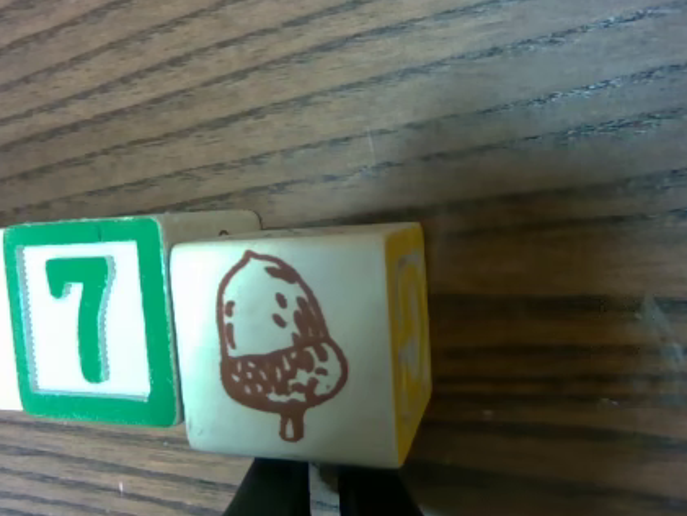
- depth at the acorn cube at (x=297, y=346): 68 mm
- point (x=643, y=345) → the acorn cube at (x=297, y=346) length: 55 mm
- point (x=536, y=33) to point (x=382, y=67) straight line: 25 mm
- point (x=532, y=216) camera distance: 86 mm
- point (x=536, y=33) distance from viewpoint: 83 mm
